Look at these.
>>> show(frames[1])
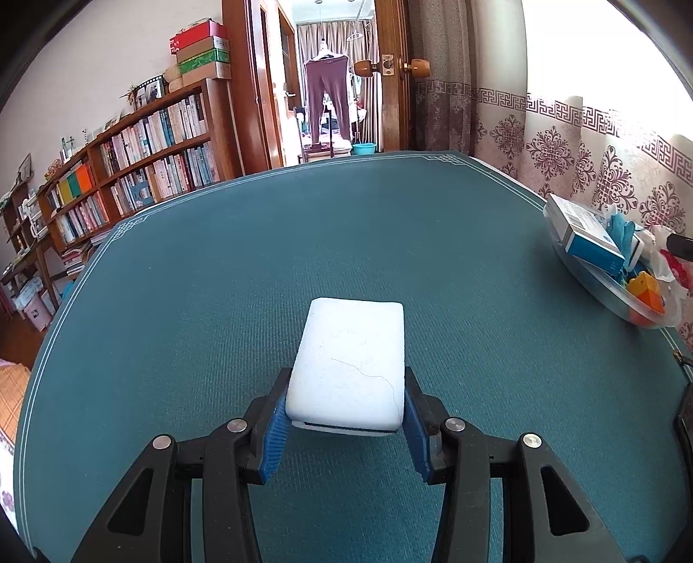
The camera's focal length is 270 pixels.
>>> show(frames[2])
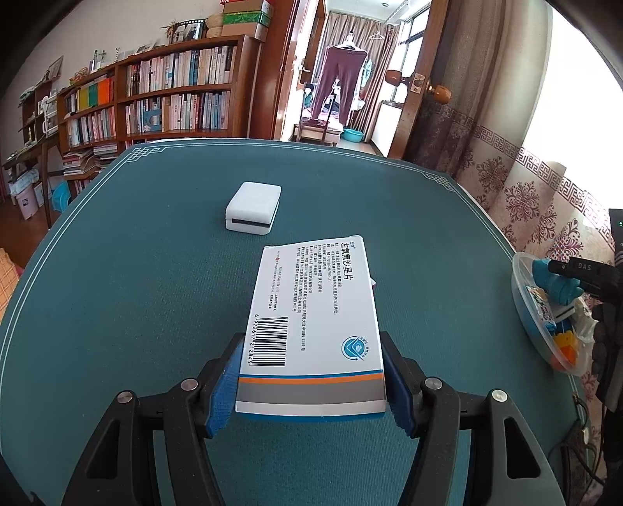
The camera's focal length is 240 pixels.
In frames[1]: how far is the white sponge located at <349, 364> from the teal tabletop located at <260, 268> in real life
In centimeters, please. Approximately 16.0 cm.
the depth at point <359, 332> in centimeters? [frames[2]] It's about 10.1 cm away.
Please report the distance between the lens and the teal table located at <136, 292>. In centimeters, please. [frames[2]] About 16.4 cm.
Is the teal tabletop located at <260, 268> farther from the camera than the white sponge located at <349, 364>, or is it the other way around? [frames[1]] The farther one is the teal tabletop.
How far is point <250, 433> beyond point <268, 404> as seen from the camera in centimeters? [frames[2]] Estimated 3.2 cm.
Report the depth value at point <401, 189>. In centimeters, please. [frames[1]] Looks like 33.9 cm.
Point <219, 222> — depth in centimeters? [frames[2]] I'd estimate 23.8 cm.
